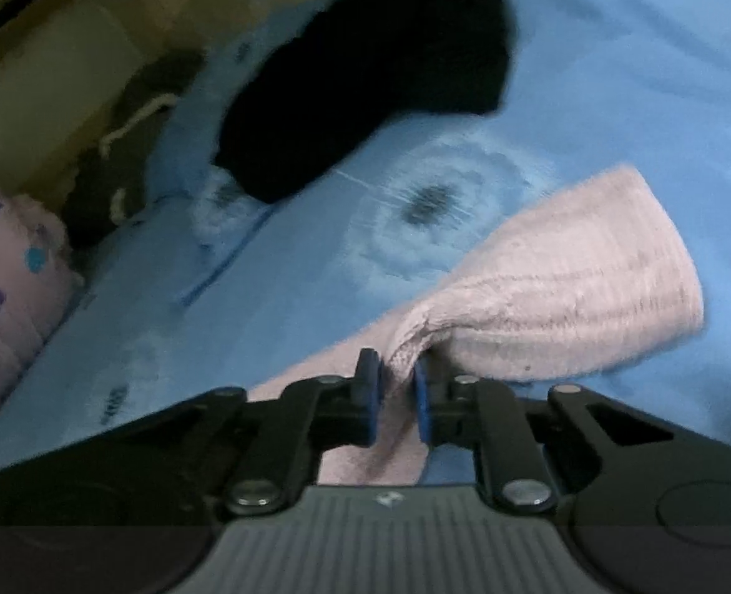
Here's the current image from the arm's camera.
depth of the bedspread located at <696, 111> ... 18 centimeters.
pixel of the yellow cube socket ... Not in the image.
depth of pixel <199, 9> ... 80 centimeters.
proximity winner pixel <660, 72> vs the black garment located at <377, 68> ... Pixel <660, 72>.
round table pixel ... Not in view.
